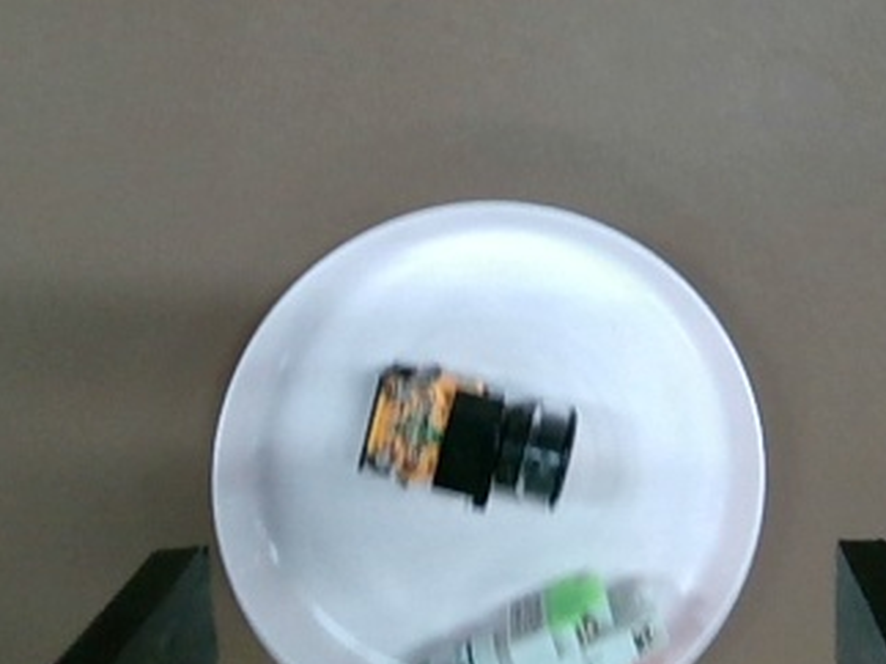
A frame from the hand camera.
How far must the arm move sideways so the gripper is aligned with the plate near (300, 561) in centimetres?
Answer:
About 8.8 centimeters left, I think.
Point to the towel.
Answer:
I can't spot any towel.
